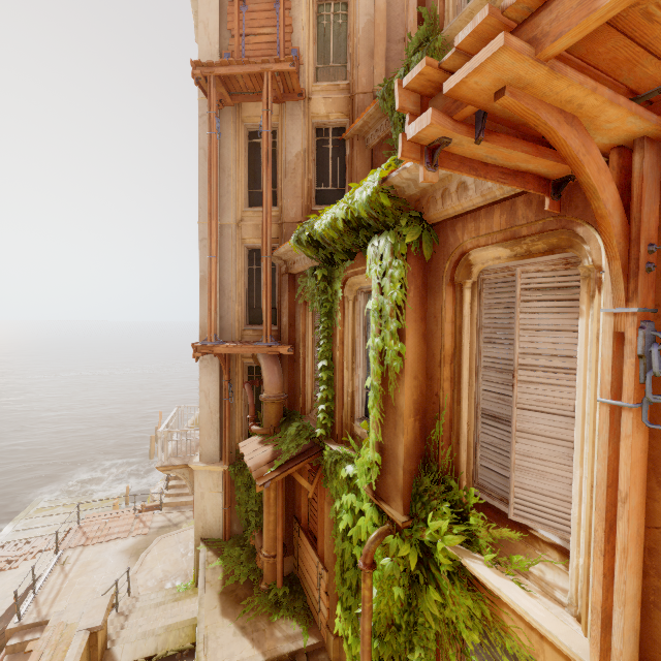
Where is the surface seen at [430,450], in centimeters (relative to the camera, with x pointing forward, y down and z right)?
(441, 160, 133)

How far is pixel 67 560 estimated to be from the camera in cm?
1277

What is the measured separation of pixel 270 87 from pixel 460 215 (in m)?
7.72

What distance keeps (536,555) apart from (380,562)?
212 centimetres

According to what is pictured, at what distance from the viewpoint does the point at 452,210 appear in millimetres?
3865

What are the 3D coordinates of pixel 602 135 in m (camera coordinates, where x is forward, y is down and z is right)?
(2.18, -1.28, 1.79)

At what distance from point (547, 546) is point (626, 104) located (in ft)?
12.2

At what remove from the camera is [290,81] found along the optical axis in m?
9.38

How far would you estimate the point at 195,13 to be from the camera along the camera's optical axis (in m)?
12.2

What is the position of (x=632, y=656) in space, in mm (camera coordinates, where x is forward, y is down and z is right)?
(2354, 2320, 2151)

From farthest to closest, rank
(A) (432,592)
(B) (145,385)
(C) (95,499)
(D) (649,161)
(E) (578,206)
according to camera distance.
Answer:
(B) (145,385)
(C) (95,499)
(A) (432,592)
(E) (578,206)
(D) (649,161)

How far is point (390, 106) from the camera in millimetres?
8070

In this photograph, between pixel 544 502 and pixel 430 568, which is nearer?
pixel 544 502

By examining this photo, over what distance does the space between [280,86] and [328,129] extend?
1.84m

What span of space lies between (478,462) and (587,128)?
3476 mm

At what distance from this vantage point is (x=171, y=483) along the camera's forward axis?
1734 centimetres

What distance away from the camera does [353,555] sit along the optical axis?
225 inches

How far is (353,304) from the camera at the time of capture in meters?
6.78

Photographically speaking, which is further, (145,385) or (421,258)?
(145,385)

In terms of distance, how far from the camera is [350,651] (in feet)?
19.1

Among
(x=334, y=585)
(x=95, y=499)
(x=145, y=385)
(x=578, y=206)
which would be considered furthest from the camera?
(x=145, y=385)

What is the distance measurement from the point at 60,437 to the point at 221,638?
51586mm

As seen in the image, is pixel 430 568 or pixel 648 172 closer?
pixel 648 172
